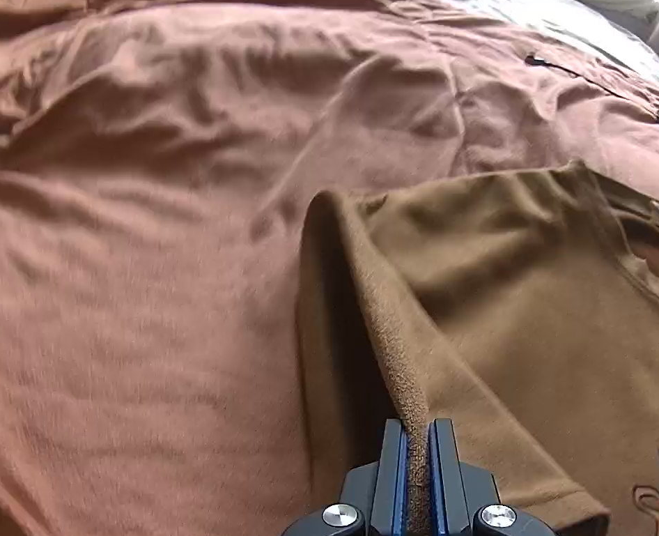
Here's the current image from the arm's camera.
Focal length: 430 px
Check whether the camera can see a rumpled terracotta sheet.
yes
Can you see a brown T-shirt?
yes
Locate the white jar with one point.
There isn't a white jar in this view.
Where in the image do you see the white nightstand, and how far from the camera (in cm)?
I don't see any white nightstand in this image.
